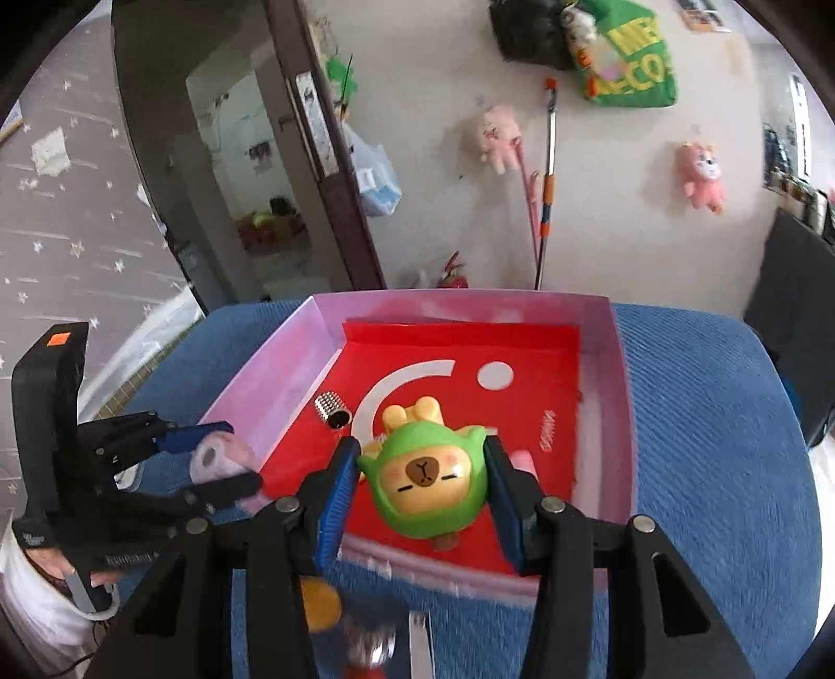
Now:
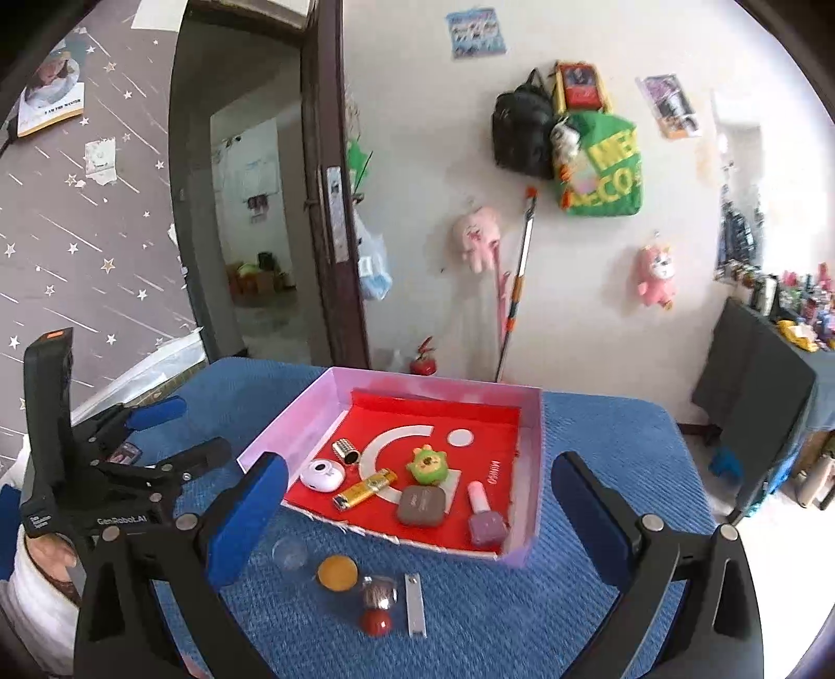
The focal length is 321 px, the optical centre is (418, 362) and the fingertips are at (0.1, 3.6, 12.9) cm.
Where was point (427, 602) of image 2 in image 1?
[442, 650]
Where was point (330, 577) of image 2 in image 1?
[308, 608]
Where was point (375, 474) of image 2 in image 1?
[372, 442]
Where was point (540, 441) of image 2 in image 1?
[623, 372]
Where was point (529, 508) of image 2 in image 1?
[606, 489]
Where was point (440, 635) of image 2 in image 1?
out of view
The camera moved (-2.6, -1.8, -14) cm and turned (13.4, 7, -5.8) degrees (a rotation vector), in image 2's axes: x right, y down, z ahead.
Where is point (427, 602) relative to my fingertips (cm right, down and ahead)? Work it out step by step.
In image 1: (442, 650)
Lens distortion: too large to triangulate
Estimated depth ≈ 22.8 cm
Right of the camera ≈ 0.8 cm
Down from the camera ≈ 21.3 cm
Offset = (right, down, depth) − fingertips = (0.8, 21.3, 22.8) − (0.1, 3.6, 12.9) = (0.7, 17.7, 9.9) cm
Is that point where the fingertips would close? no
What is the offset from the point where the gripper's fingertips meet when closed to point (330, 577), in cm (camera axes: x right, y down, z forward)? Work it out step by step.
In image 1: (308, 608)
Lens distortion: too large to triangulate
Estimated depth ≈ 23.9 cm
Right of the camera ≈ -8.1 cm
Down from the camera ≈ 19.7 cm
Offset = (right, down, depth) − fingertips = (-8.1, 19.7, 23.9) − (0.1, 3.6, 12.9) = (-8.2, 16.1, 11.0) cm
Is that point where the fingertips would close? no
